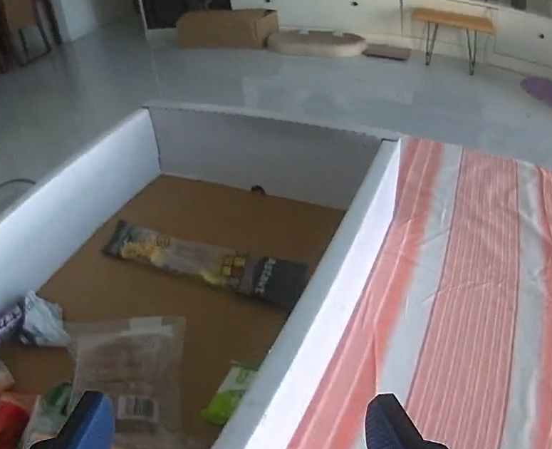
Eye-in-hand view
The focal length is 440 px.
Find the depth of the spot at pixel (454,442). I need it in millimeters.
292 millimeters
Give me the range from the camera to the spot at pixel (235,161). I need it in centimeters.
53.6 centimeters
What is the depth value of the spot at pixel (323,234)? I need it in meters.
0.475 meters
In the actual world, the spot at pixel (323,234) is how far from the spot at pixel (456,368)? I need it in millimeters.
201 millimeters
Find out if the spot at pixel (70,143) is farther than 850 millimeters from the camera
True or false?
true
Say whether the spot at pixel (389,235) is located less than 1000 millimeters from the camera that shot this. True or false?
true
